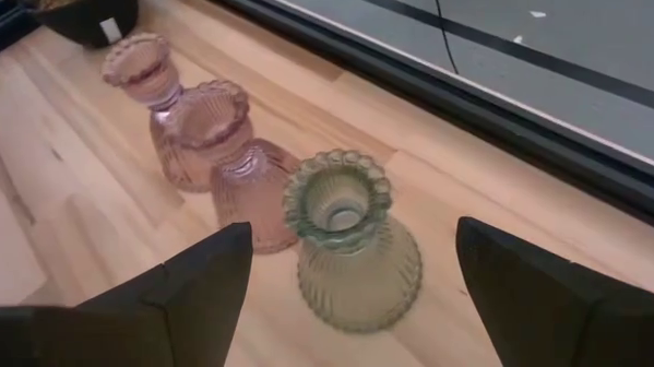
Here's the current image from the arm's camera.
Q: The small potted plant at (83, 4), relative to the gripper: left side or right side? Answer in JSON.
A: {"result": "left"}
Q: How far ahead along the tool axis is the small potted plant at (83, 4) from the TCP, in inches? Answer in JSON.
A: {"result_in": 9.9}
